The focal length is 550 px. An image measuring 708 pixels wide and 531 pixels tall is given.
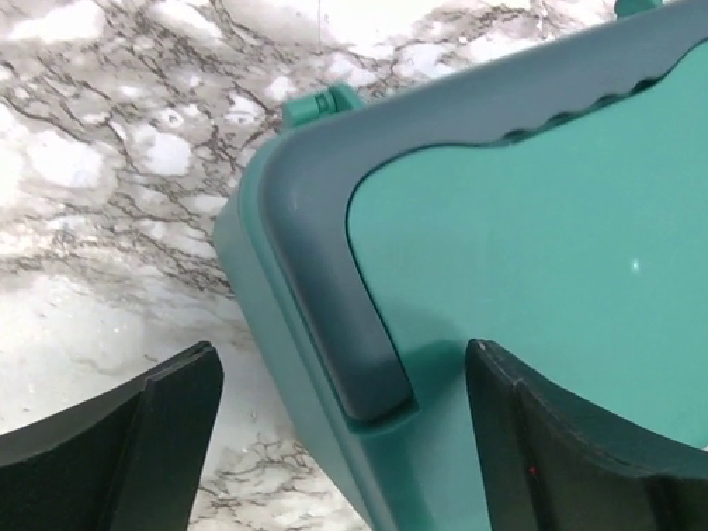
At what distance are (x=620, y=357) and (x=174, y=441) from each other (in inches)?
5.32

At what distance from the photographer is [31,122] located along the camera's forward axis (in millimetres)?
254

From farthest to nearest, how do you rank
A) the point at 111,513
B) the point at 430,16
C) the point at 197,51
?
the point at 430,16 → the point at 197,51 → the point at 111,513

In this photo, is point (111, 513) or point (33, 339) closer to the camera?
point (111, 513)

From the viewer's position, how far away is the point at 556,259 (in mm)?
163

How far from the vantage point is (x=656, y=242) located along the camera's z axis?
17.8cm

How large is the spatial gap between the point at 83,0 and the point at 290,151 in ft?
0.63

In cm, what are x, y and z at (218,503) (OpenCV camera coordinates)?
(-6.9, 12.2, 27.8)

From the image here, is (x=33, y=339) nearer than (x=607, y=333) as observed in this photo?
No

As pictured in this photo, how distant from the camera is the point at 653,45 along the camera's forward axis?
0.584 feet

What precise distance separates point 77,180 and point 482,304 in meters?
0.20

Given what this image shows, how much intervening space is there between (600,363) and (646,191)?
58 mm

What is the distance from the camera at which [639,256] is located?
0.574ft

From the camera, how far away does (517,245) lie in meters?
0.16

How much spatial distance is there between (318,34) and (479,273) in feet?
0.66

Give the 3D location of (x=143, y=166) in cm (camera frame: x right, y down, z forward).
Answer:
(-10.1, -4.8, 27.0)

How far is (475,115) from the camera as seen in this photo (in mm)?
154

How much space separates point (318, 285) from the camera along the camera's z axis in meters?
0.14

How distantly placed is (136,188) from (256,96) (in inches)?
3.03

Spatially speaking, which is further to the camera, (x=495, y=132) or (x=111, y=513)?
(x=495, y=132)

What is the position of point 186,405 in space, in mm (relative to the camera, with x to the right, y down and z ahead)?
(-37, 31, 122)

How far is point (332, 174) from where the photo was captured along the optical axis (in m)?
0.14

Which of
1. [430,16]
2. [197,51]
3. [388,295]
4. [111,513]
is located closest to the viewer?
[111,513]
